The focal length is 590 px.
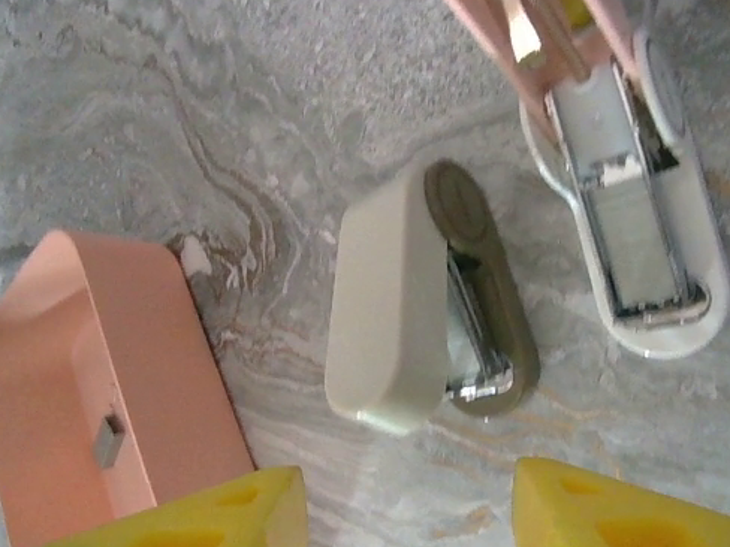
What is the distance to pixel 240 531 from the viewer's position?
0.07 m

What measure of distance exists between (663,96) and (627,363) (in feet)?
0.20

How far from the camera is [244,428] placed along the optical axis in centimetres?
22.8

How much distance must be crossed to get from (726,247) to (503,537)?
3.73 inches

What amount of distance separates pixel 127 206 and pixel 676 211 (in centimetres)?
23.9

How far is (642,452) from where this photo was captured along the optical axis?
0.13 metres

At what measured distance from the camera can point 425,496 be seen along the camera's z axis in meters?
0.17

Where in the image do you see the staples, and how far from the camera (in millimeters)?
(108, 437), 284 millimeters

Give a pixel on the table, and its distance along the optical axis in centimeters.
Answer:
(147, 88), 26.3 centimeters

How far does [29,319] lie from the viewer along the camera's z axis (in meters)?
0.28

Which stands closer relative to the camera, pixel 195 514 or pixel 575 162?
pixel 195 514

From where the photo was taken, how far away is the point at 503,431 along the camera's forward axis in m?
0.16

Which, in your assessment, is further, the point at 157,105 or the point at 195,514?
the point at 157,105

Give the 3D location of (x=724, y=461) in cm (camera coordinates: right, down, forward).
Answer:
(7.8, 4.1, 12.0)

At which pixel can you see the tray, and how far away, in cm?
(72,357), 31.5 cm

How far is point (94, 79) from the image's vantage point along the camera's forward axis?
0.966 feet

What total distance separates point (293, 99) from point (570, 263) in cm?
11.3

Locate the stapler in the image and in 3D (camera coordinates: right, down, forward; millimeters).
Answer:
(640, 208), at (55, -13, 113)

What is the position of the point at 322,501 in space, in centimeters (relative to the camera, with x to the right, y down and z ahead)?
(-1.4, 7.8, 20.2)

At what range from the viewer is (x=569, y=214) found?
14.1cm

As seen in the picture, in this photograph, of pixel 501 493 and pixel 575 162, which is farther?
pixel 501 493
